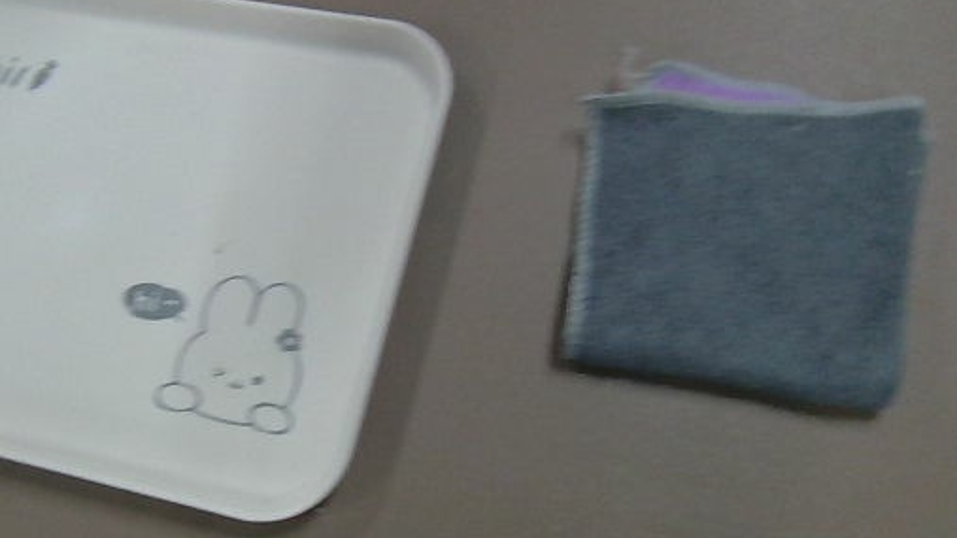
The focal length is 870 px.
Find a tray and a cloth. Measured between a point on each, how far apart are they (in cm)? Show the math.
Tray: at (42, 180), depth: about 39.9 cm
Cloth: at (740, 255), depth: about 33.6 cm
Gap in the image plane: about 29.5 cm
Depth gap = 39.9 - 33.6 = 6.3 cm
Total distance = sqrt(gap in the image plane^2 + depth gap^2) = sqrt(29.5^2 + 6.3^2) = 30.2 cm
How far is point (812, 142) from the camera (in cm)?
34.2
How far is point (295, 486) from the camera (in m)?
0.346
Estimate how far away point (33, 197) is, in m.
0.397
